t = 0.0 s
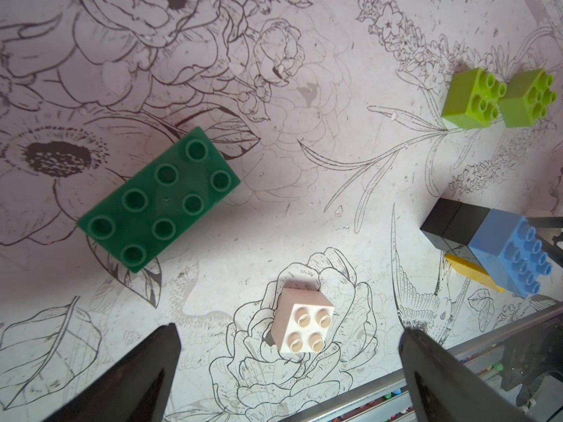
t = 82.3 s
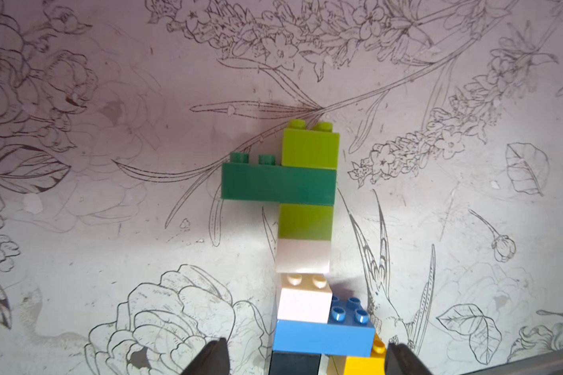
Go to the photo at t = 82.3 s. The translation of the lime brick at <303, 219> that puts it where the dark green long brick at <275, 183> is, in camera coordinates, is 16 mm to the left, 19 mm up and 6 mm back.
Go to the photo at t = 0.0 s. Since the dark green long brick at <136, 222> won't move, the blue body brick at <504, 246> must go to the left in the image to meet it.
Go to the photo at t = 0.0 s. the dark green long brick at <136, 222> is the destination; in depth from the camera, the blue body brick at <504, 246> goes closer
